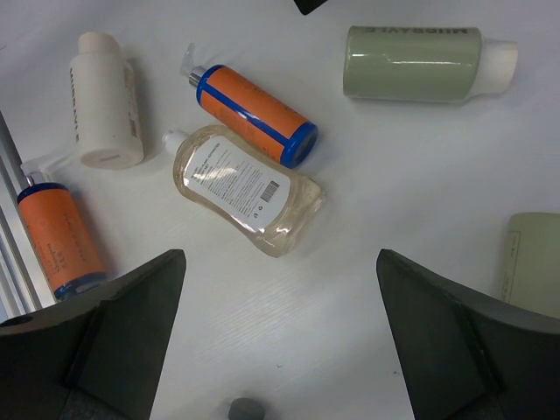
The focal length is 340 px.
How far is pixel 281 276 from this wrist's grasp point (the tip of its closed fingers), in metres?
0.24

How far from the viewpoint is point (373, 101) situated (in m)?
0.39

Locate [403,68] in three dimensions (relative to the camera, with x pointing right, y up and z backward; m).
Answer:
(0.115, 0.139, -0.326)

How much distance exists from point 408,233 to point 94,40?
1.381 feet

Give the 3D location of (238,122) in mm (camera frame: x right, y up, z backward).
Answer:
(-48, 97, -366)

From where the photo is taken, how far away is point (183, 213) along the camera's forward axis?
1.350ft

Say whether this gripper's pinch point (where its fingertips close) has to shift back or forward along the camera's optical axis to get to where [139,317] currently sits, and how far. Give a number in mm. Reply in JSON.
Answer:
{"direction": "back", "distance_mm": 42}

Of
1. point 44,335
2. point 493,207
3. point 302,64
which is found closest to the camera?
point 44,335

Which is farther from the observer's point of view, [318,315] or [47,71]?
[47,71]

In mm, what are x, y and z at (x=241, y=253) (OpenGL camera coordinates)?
(-48, -45, -392)

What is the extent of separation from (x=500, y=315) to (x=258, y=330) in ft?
1.08

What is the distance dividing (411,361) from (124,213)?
1.313ft

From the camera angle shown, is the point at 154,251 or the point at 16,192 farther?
the point at 16,192

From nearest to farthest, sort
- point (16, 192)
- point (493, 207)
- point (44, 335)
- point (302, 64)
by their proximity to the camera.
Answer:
point (44, 335)
point (493, 207)
point (302, 64)
point (16, 192)

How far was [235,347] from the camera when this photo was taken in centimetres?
37.9

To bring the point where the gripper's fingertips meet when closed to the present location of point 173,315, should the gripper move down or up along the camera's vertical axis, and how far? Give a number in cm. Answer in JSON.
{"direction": "down", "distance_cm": 2.1}

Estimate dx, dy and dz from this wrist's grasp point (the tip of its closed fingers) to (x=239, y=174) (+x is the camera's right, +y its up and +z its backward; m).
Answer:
(-0.044, 0.060, -0.206)

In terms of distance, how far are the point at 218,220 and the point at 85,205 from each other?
7.27 inches

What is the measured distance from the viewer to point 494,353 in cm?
6.6

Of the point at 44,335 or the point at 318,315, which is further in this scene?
the point at 318,315

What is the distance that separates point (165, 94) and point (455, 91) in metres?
0.34

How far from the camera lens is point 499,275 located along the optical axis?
339 mm

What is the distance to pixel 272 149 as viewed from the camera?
0.36 metres

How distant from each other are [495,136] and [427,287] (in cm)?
33.2

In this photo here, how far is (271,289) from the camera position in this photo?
380 mm

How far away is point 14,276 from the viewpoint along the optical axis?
0.45 meters

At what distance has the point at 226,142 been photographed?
1.201ft
